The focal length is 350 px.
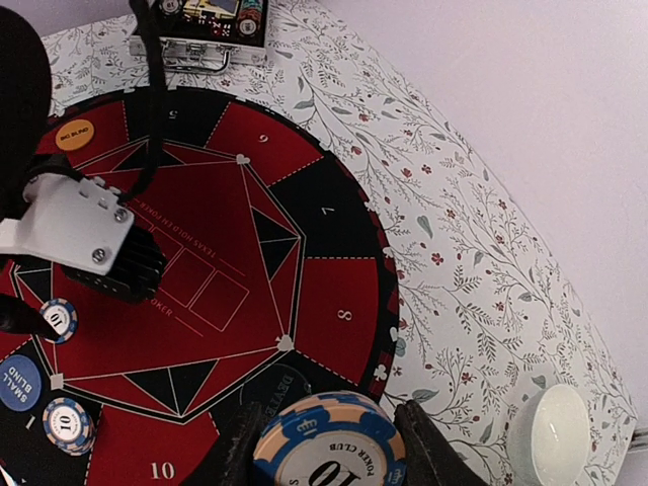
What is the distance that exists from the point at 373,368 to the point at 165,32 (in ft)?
1.662

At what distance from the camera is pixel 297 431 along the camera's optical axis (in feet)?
0.224

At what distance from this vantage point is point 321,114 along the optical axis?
17.67 inches

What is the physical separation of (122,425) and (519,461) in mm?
360

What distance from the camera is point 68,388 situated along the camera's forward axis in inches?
8.13

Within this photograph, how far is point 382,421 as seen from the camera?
72 mm

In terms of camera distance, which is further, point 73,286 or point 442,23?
point 442,23

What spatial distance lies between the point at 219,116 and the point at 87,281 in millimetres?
302

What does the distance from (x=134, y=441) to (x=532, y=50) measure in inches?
25.58

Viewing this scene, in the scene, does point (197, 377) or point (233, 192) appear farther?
point (233, 192)

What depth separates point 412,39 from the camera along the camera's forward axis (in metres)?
0.535

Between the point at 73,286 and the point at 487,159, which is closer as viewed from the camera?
the point at 73,286

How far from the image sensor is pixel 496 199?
49.3 cm

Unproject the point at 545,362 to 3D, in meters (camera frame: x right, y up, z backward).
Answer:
(0.294, -0.163, -0.376)

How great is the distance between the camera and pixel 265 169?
37.1cm

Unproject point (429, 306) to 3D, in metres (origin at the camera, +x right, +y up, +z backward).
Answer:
(0.113, -0.071, -0.359)

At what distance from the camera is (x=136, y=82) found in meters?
0.376

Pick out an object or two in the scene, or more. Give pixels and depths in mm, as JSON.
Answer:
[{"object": "blue-and-orange carried chip", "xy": [324, 419], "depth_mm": 70}]
